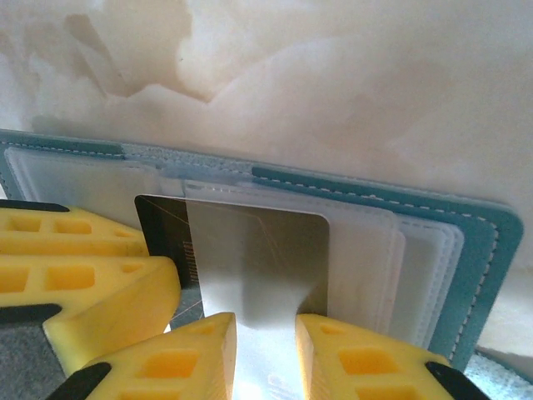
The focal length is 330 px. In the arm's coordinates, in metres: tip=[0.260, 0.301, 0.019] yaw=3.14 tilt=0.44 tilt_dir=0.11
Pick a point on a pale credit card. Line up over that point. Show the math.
Pale credit card: pixel (258, 259)
Going straight down, the gripper lands at: (274, 318)
Offset right in the image ≈ -0.005 m
Offset up in the image ≈ 0.020 m
Image right, in the arm's axes = (cos(yaw), sin(yaw)) = (cos(3.14), sin(3.14)) = (-1.000, 0.002)
Image up, in the arm's axes = (-sin(yaw), cos(yaw)) = (-0.002, -1.000)
Move = offset right × image right + offset up × image up = -0.005 × (-1.000, 0.002) + 0.020 × (-0.002, -1.000) = (0.005, -0.020) m
Target = tip + move = (0.260, 0.301) + (0.005, -0.020) = (0.265, 0.281) m
Distance to move = √(0.005² + (-0.020)²) = 0.021 m
Already lined up (within 0.02 m)? 0.021 ≥ 0.02, so no
